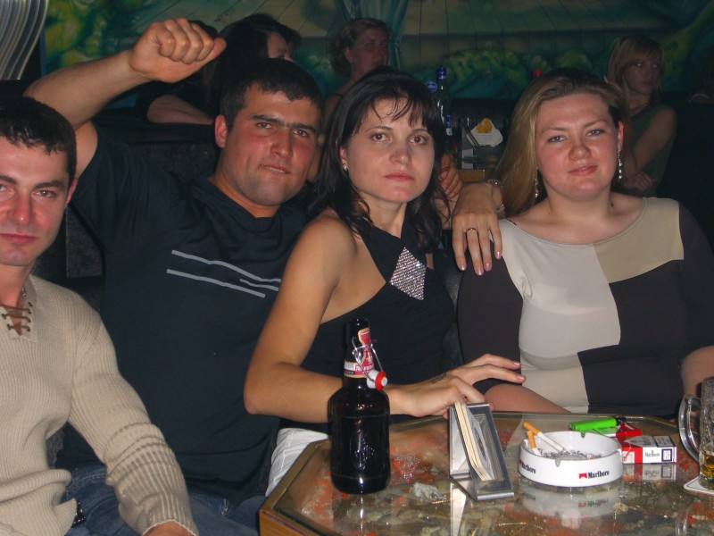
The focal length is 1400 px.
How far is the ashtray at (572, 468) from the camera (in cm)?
188.2
